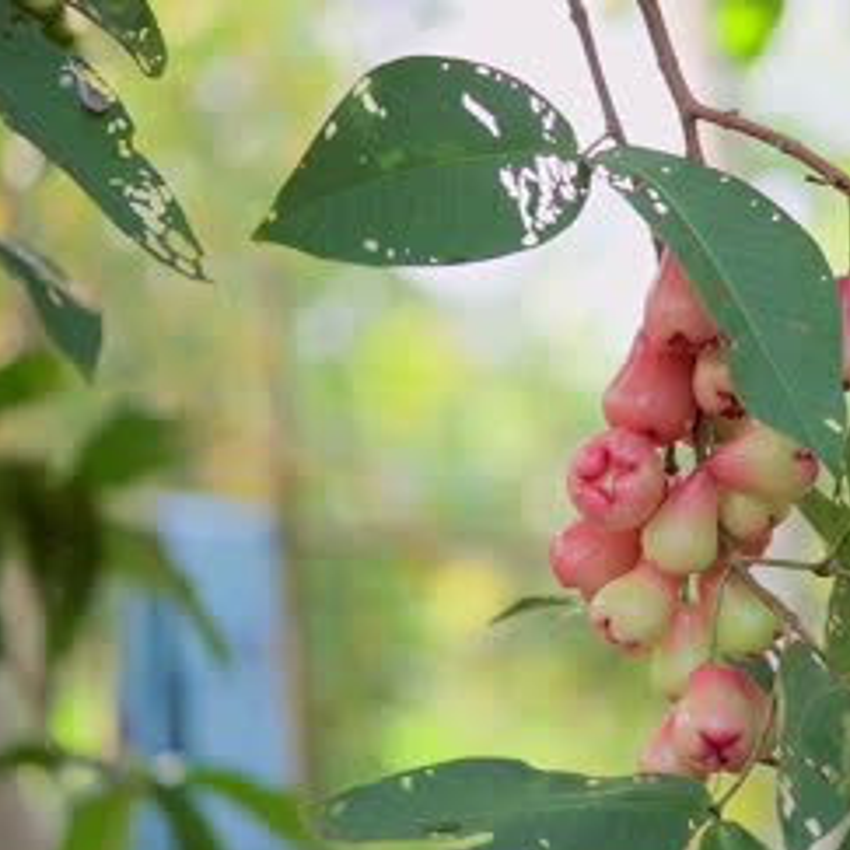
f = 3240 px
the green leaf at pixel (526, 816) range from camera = 1.17 meters
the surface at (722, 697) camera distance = 1.24 meters
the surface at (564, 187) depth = 1.21 meters
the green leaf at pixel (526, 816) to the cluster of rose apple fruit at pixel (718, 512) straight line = 0.15 meters
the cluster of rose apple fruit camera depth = 1.25 meters
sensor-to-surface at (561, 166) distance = 1.21 meters
